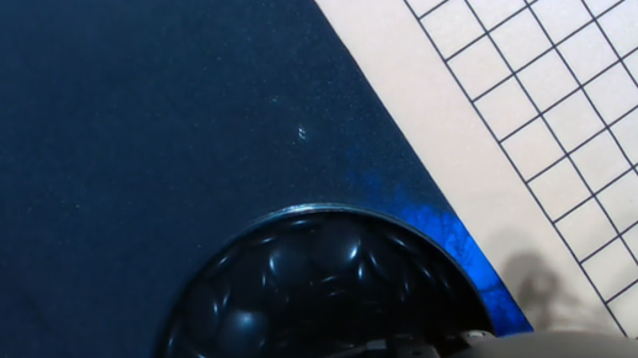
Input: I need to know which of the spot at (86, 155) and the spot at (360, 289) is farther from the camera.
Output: Between the spot at (86, 155) and the spot at (360, 289), the greater distance from the camera belongs to the spot at (86, 155).
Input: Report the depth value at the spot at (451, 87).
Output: The depth of the spot at (451, 87) is 0.258 meters.
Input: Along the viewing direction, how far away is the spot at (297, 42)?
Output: Relative to the camera, the spot at (297, 42) sits at a depth of 0.255 meters.
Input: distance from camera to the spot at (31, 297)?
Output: Measured from the camera, the spot at (31, 297) is 0.245 meters away.
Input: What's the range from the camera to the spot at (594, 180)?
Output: The range from the camera to the spot at (594, 180) is 0.260 meters.
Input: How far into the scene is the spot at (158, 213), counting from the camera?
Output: Judging by eye, the spot at (158, 213) is 0.249 meters from the camera.
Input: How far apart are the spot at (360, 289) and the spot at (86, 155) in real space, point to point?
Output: In the real scene, the spot at (360, 289) and the spot at (86, 155) are separated by 0.136 meters, point to point.
